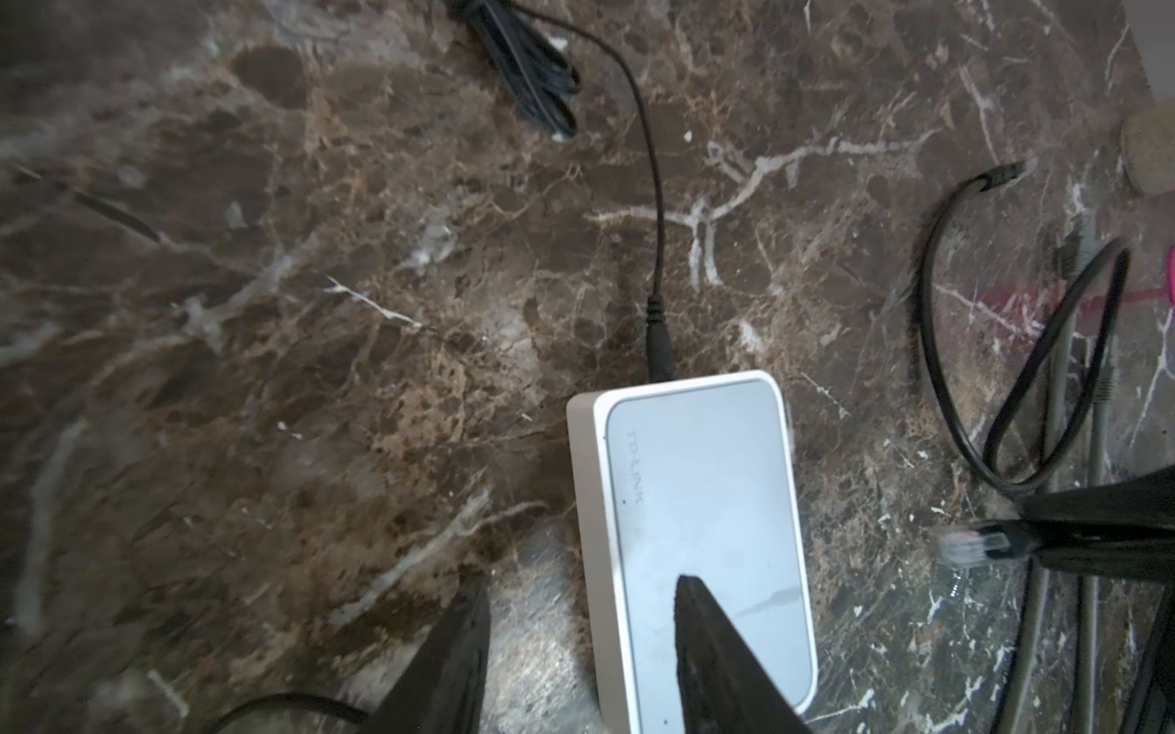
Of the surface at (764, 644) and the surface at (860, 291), the surface at (860, 291) is lower.
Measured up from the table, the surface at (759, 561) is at 1 inch.
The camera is 5 inches above the table.
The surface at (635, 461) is 1 inch above the table.
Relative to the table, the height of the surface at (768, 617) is 1 inch.
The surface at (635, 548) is 1 inch above the table.
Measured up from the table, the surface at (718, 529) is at 1 inch.
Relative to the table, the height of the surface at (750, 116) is 0 inches.
